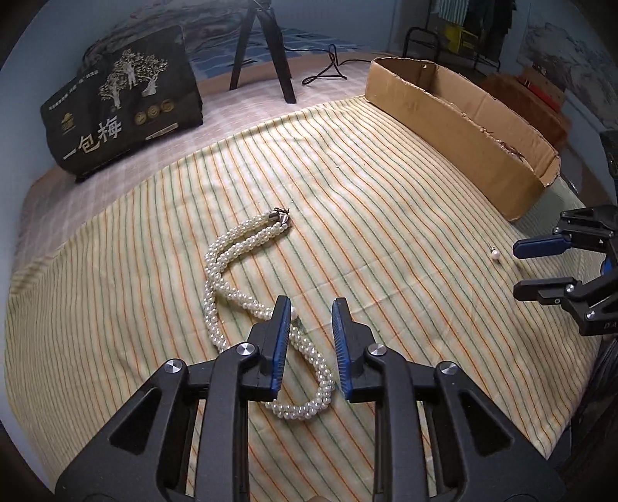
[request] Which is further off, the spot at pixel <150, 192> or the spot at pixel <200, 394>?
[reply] The spot at pixel <150, 192>.
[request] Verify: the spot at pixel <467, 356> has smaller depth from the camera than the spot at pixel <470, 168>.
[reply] Yep.
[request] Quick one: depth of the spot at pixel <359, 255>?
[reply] 16.4 centimetres.
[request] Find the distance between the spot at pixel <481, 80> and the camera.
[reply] 161.4 centimetres.
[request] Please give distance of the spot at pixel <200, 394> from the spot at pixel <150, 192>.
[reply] 20.8 centimetres.
